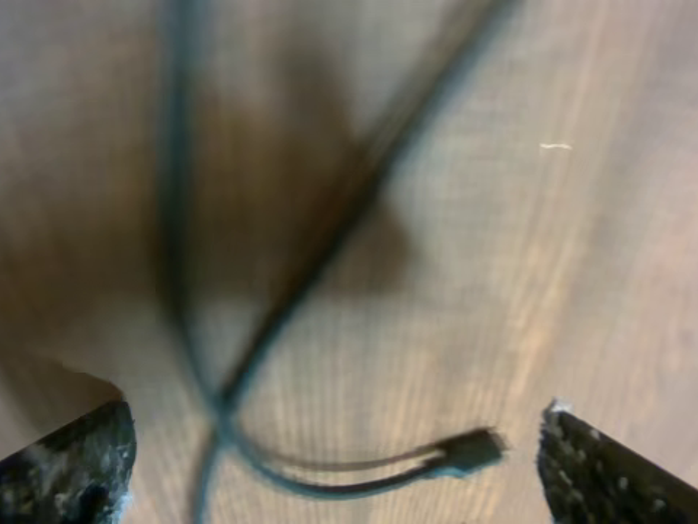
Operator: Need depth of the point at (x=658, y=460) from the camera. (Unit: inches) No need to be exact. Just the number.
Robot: 14
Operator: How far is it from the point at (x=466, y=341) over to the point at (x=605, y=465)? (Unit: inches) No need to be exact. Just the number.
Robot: 3
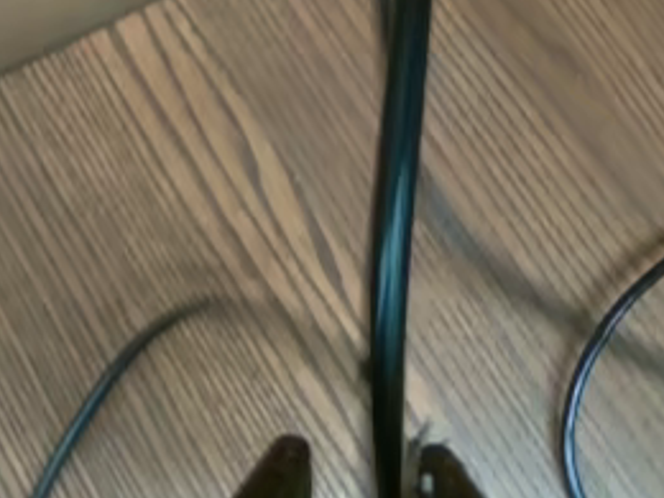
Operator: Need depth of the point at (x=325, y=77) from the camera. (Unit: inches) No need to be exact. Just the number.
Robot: 12
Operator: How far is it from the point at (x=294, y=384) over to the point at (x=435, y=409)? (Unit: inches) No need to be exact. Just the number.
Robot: 2
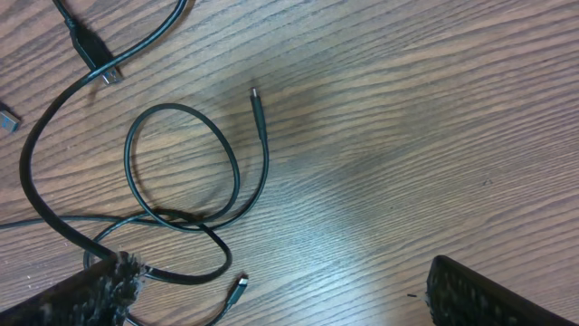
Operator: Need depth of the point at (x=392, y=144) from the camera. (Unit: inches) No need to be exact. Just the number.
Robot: 9
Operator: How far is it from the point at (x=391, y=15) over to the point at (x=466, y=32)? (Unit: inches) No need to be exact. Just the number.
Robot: 2
